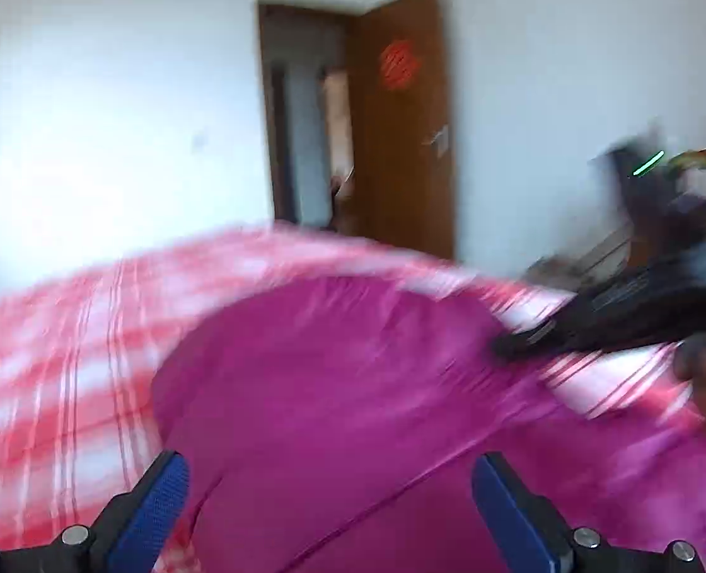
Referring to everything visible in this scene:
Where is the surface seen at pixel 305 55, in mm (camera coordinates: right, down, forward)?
(-492, -2709, 3889)

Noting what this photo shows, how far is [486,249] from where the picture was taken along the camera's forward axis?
2.17 m

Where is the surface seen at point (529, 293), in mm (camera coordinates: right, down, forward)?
(251, 3, 511)

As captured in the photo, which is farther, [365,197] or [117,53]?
[365,197]

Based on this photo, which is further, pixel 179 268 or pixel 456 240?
pixel 456 240

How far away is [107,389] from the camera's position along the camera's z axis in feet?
1.05

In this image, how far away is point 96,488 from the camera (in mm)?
200

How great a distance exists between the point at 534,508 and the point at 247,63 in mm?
2578

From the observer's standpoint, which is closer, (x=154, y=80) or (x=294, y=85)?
(x=154, y=80)

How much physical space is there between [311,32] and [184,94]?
9.002ft

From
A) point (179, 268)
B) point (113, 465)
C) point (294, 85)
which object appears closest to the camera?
point (113, 465)

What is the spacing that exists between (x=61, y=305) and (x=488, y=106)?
2.14m

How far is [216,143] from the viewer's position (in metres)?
2.10

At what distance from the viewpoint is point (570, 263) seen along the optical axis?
1.72 m

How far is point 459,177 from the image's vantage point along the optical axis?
7.236 ft

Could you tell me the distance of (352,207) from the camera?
116.42 inches

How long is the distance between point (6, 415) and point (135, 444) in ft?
0.64

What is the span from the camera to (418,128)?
2.26 m

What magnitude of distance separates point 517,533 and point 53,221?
228.8 cm

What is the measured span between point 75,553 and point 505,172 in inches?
87.29

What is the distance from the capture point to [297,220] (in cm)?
422.9

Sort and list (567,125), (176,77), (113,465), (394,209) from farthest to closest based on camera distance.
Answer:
(394,209) > (176,77) > (567,125) > (113,465)

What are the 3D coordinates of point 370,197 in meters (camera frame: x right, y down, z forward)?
(0.133, -0.649, 2.757)
